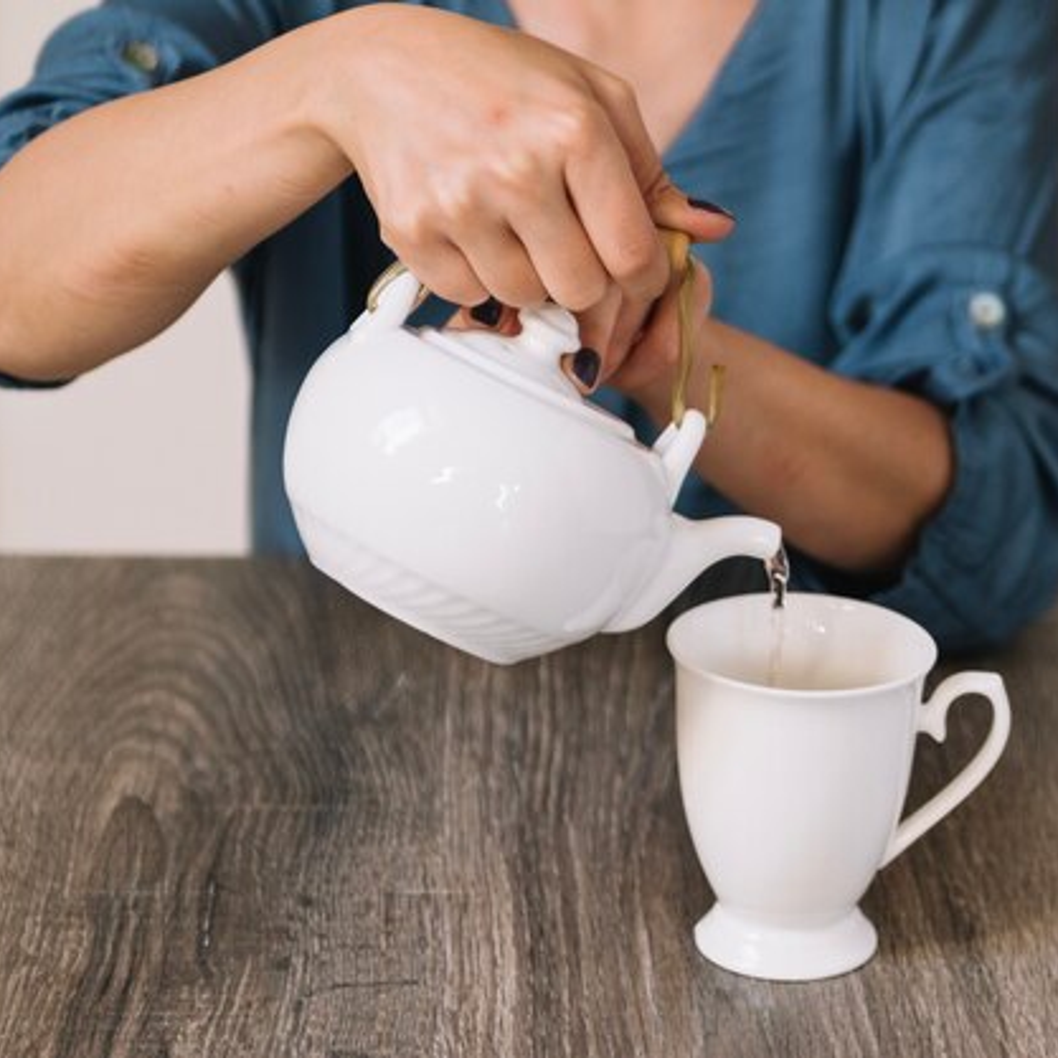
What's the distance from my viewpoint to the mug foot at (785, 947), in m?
~1.042 metres.
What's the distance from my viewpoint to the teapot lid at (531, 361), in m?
~0.991 metres.
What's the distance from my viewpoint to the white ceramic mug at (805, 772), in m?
~1.019 metres.
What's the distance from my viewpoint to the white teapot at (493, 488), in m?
~0.955 metres.
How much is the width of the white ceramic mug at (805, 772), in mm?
~124 millimetres.
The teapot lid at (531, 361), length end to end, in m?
~0.073 metres.
